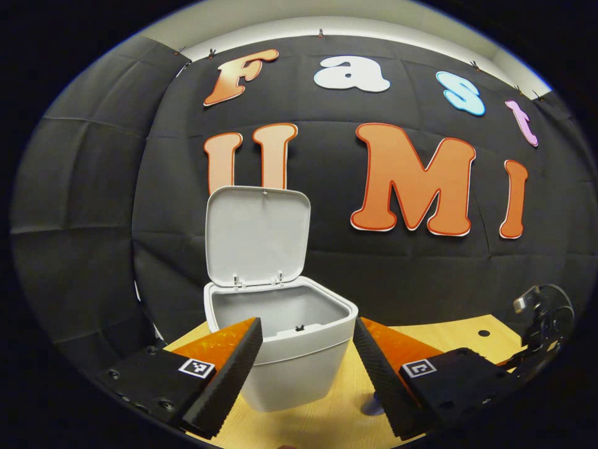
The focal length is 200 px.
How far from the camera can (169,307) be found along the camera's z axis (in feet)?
2.03

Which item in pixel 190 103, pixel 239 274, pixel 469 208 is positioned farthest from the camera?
pixel 190 103

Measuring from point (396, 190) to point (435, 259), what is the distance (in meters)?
0.25

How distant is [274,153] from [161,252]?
1.842 feet

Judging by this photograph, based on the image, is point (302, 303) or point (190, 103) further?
point (190, 103)

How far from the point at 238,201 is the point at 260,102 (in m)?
0.45

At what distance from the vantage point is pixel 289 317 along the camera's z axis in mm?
420

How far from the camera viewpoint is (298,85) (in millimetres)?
499

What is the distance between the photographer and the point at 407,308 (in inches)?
19.84

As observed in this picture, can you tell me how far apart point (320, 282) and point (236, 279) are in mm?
267

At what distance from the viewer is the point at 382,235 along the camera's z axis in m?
0.48

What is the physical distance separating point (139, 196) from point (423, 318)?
3.707ft

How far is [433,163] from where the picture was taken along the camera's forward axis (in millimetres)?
414

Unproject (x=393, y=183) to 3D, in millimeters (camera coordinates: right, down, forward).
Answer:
(234, -117, 448)

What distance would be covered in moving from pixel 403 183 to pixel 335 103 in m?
0.32

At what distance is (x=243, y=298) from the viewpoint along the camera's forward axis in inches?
13.87

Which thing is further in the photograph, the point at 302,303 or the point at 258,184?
the point at 258,184

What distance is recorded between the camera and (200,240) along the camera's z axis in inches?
23.85

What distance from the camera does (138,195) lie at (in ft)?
1.87

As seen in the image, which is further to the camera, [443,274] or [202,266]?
[202,266]

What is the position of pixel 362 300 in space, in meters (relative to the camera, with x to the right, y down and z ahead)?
(0.187, 0.253, 0.527)

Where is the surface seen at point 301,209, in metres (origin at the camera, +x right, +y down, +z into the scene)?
(0.006, -0.034, 0.403)

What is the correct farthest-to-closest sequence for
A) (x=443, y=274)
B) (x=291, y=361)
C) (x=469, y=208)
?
(x=443, y=274)
(x=469, y=208)
(x=291, y=361)
